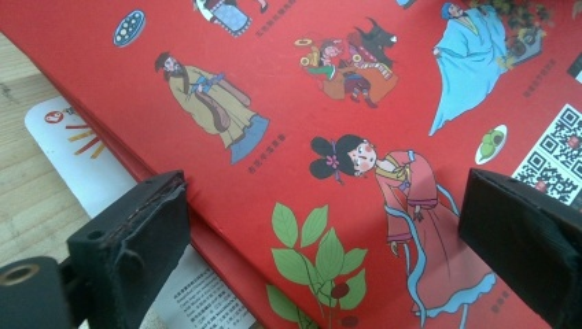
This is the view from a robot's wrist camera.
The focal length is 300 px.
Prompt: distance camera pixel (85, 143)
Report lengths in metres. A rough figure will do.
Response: That's 0.12 metres.

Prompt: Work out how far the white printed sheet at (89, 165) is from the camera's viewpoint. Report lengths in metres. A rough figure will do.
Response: Close to 0.12 metres.

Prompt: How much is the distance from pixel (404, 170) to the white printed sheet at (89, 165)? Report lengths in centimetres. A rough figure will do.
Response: It's about 12 centimetres.

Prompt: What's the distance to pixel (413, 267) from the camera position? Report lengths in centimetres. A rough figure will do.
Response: It's roughly 9 centimetres from the lens.

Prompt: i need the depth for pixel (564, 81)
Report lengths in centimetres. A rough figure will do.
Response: It's 11 centimetres away.

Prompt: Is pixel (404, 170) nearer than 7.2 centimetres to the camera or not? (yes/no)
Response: No

